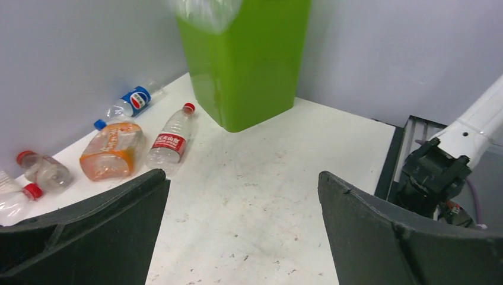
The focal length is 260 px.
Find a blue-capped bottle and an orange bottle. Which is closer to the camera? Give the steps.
Blue-capped bottle: pixel (128, 106), depth ≈ 70.6 cm
Orange bottle: pixel (112, 152), depth ≈ 53.9 cm
Comparison: 53.9 < 70.6
Closer: orange bottle
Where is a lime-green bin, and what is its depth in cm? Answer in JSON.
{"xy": [243, 59], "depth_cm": 54.7}
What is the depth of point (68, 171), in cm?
55.2
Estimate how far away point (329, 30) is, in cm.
69.0
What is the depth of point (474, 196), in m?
0.522
